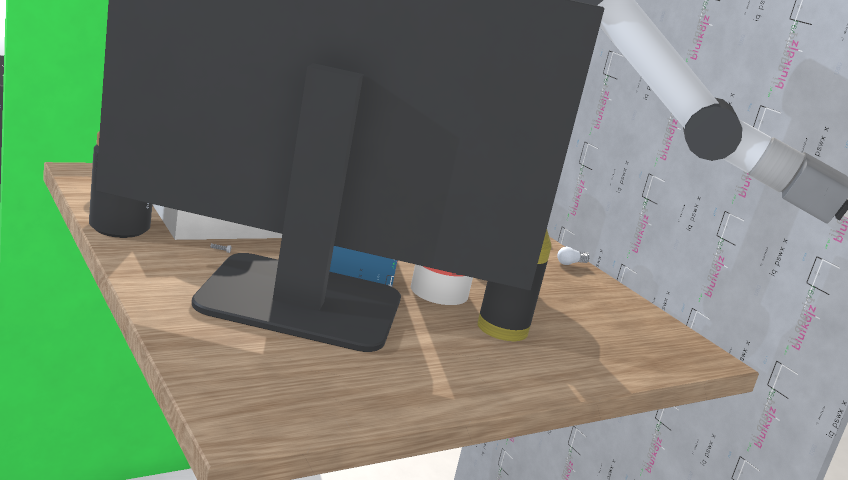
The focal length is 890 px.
[INFO] depth reading for the monitor seen at (346, 140) (inches): 37.1
[INFO] depth reading for pixel (239, 199) (inches): 39.7
[INFO] depth reading for the bulb seen at (572, 256) (inches): 52.0
[INFO] depth reading for pixel (567, 271) (inches): 51.6
[INFO] depth reading for pixel (141, 146) (inches): 39.4
[INFO] depth reading for pixel (494, 246) (inches): 39.0
[INFO] the bulb seen at (572, 256)–pixel (631, 9) distance (inches): 14.8
